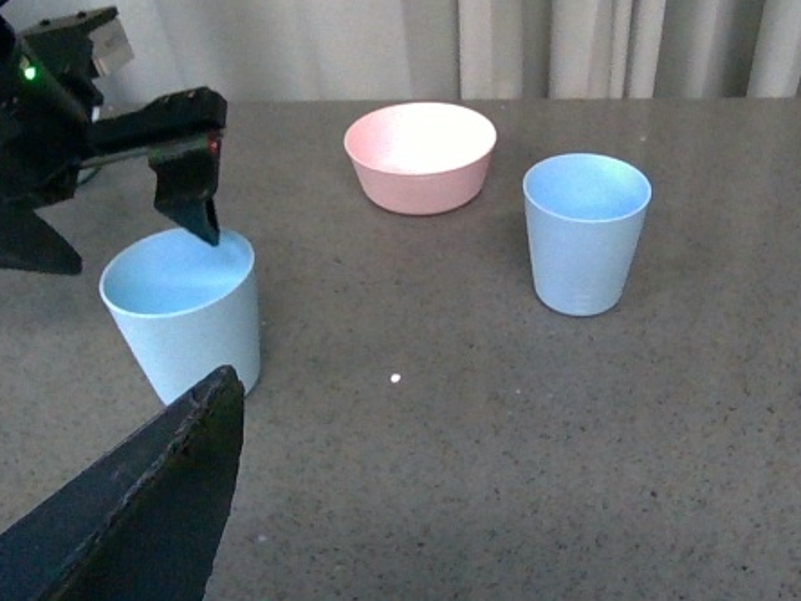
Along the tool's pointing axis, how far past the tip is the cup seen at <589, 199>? ~34.2 centimeters
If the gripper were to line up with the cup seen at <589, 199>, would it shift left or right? right
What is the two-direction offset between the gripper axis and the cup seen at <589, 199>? right: 6.4 centimeters / down: 15.5 centimeters
